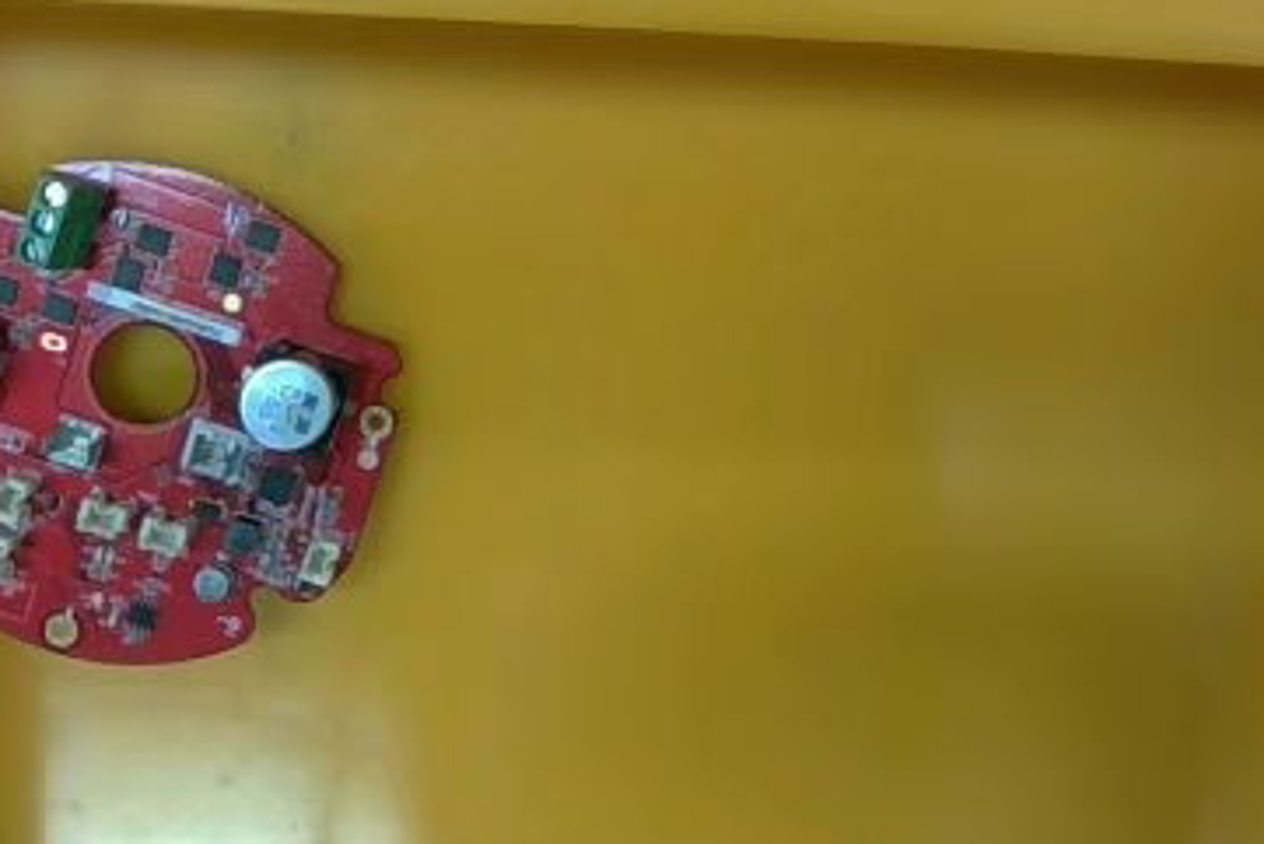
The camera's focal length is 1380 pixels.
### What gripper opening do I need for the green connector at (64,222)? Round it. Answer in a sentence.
The true width of the green connector at (64,222) is 1cm.

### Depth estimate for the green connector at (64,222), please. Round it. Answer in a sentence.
The green connector at (64,222) lies at roughly 23cm from the camera.

